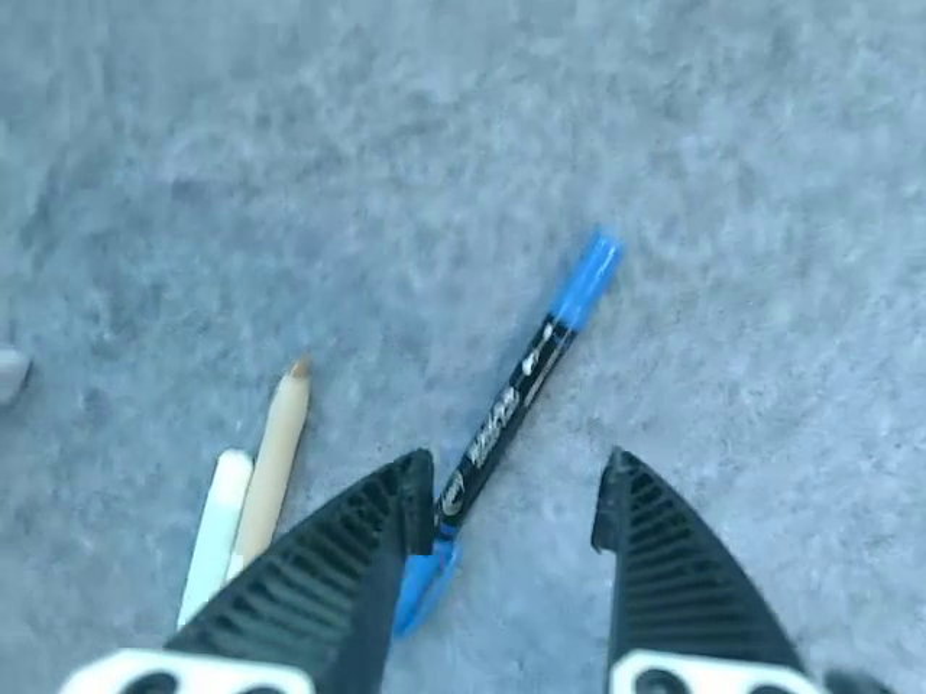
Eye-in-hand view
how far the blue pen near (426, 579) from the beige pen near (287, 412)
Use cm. 6.6 cm.
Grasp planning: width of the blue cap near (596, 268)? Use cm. 1.0 cm.
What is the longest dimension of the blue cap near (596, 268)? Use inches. 1.0 in.
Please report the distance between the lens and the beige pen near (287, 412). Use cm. 19.3 cm.
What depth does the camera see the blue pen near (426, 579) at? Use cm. 19.8 cm.
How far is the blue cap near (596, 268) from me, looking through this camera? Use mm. 172 mm.
